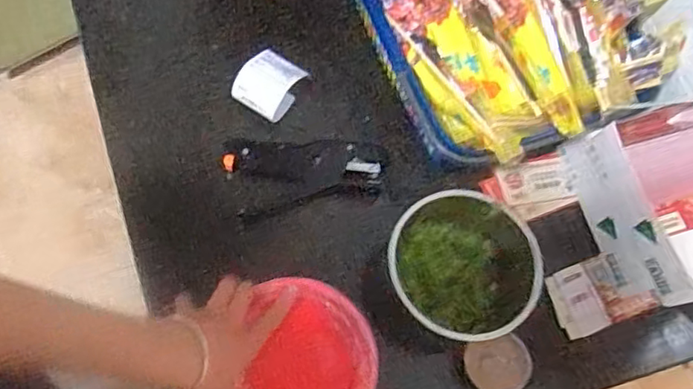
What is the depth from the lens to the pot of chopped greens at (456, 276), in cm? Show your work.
Edges: (386, 264), (544, 264)
Actual span parallel to the image plane: about 15.8 cm
Span in the image = 544 - 386 = 158 px
Focal length: about 590 px
Depth = focal length * actual span / span in the image = 590 * 15.8 / 158 = 59.0 cm
